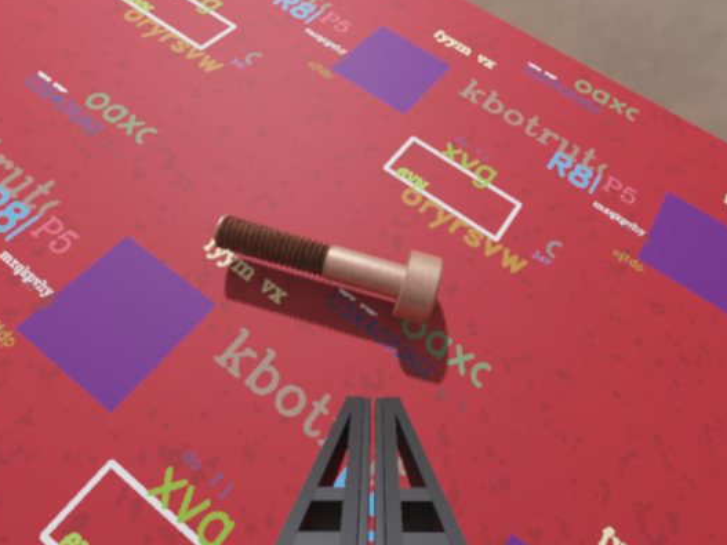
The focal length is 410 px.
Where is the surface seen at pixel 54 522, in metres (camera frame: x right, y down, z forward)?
(-0.135, 0.109, 0.187)

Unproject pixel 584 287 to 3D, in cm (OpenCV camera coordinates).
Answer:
(14.1, 0.9, 25.7)

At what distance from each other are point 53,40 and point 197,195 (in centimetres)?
17.5

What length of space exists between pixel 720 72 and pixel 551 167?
36.4cm

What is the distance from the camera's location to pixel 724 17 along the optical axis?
1.406ft

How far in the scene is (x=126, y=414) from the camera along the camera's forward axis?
0.207 metres

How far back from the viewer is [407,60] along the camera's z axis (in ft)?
1.081

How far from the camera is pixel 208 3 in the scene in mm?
336

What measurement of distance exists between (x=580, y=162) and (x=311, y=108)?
0.202 m

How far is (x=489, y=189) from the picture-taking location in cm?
28.3

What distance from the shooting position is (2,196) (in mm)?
250

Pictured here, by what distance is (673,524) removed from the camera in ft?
0.671

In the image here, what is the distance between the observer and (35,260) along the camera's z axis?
0.773 ft

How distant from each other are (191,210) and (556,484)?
0.256m

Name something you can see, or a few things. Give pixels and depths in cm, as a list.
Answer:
- bolt (340, 265): 21.9 cm
